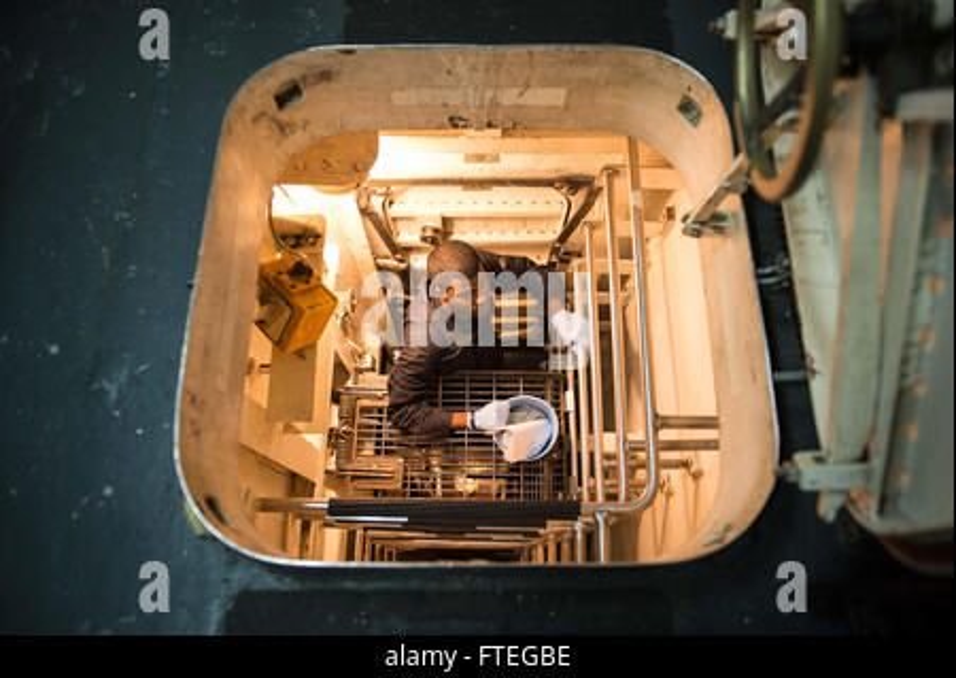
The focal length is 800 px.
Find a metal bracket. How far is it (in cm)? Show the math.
Position in the image: (823, 472)
Endpoints: (780, 468), (867, 477)
Size in the image = √((867 - 780)² + (477 - 468)²) = 87 px
Physical size ≈ 15.8 cm
Distance from the camera = focal length · physical size / size in the image = 800 · 15.8 / 87 = 145.3 cm
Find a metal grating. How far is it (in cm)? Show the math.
Position in the image: (466, 447)
Endpoints: (338, 449), (566, 438)
Size in the image = √((566 - 338)² + (449 - 438)²) = 228 px
Physical size ≈ 90.9 cm
Distance from the camera = focal length · physical size / size in the image = 800 · 90.9 / 228 = 318.9 cm
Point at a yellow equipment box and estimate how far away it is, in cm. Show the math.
Position in the image: (294, 304)
Endpoints: (283, 256), (300, 349)
Size in the image = √((300 - 283)² + (349 - 256)²) = 95 px
Physical size ≈ 29.3 cm
Distance from the camera = focal length · physical size / size in the image = 800 · 29.3 / 95 = 246.7 cm
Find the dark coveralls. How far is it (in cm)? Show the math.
Position in the image: (451, 360)
Endpoints: (396, 426), (540, 266)
Size in the image = √((540 - 396)² + (426 - 266)²) = 215 px
Physical size ≈ 83.4 cm
Distance from the camera = focal length · physical size / size in the image = 800 · 83.4 / 215 = 310.3 cm
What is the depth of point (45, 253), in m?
1.76
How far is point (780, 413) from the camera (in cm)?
164.9
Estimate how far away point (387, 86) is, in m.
1.97
